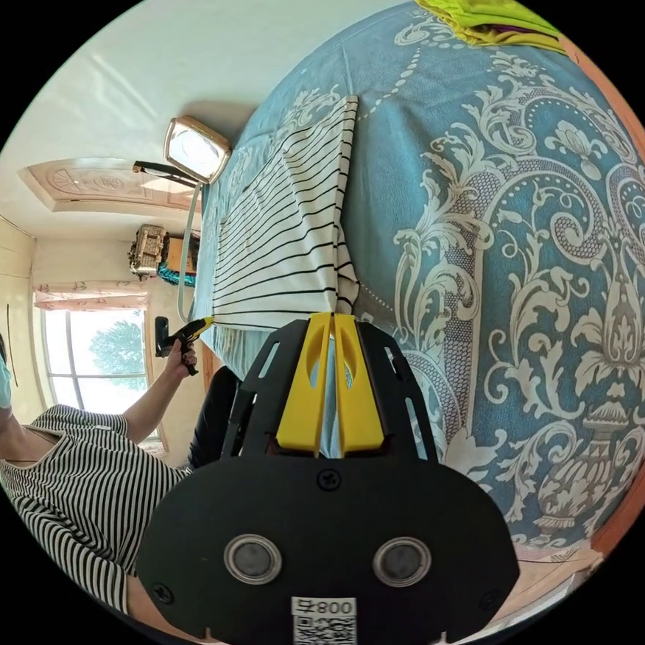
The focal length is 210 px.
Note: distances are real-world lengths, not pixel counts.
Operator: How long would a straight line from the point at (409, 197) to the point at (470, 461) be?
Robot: The distance of the point at (409, 197) from the point at (470, 461) is about 295 millimetres.
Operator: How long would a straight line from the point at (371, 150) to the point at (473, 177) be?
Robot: The 3D distance between the point at (371, 150) and the point at (473, 177) comes to 171 millimetres.
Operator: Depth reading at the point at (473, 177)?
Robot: The estimated depth of the point at (473, 177) from the camera is 148 millimetres.
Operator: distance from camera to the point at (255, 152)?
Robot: The z-distance from the camera to the point at (255, 152) is 639 millimetres.
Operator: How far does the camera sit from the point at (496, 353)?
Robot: The camera sees the point at (496, 353) at a depth of 141 millimetres.
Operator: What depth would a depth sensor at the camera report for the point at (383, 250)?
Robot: Measured from the camera, the point at (383, 250) is 241 millimetres away.
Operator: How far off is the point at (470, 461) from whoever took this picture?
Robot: The point at (470, 461) lies at roughly 143 millimetres from the camera.
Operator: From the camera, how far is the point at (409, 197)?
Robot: Along the camera's viewing axis, the point at (409, 197) is 204 millimetres out.
